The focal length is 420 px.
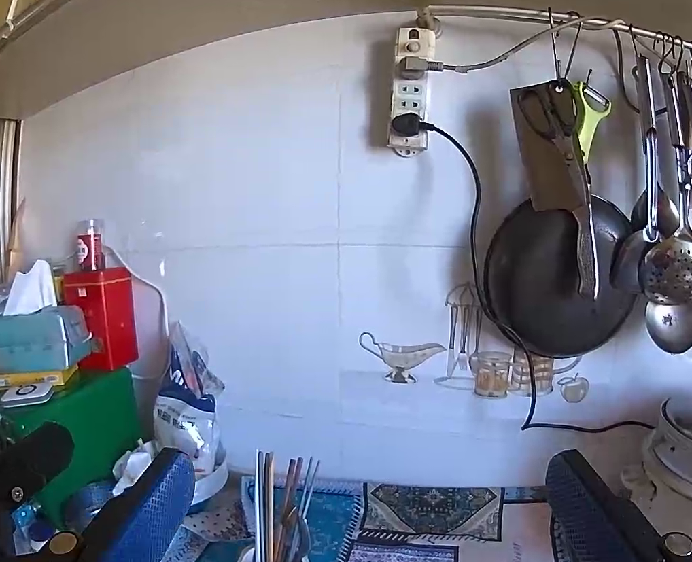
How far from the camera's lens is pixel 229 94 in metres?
0.66

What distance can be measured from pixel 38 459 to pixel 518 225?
539mm

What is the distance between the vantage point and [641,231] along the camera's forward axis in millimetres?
448

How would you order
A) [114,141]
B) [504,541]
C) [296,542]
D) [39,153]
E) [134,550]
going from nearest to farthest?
[134,550]
[296,542]
[504,541]
[114,141]
[39,153]

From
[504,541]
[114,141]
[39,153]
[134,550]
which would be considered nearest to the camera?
[134,550]

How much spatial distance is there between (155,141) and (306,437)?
621 millimetres

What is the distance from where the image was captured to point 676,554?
0.05 m

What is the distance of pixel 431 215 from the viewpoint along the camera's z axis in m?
0.61

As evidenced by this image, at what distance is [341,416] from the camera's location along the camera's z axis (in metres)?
0.68

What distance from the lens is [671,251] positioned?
0.43 metres

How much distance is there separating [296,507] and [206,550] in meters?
0.22

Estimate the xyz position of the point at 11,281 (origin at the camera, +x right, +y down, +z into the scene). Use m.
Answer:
(-0.737, -0.030, 0.708)

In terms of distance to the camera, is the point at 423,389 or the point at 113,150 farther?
the point at 113,150

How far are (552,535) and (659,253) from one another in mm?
480

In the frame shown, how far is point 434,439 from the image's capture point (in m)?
0.64

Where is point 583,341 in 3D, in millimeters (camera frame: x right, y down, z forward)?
(330, 76, 513)

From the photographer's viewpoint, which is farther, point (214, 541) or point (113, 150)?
point (113, 150)

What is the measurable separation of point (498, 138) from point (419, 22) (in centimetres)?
21.5

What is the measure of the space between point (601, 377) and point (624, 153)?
35.4 centimetres

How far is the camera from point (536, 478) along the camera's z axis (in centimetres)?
60.4

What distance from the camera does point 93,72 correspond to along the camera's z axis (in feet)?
2.19

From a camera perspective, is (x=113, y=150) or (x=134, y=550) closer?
(x=134, y=550)

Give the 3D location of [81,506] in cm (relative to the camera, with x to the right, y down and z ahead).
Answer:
(-44.8, 35.3, 51.9)
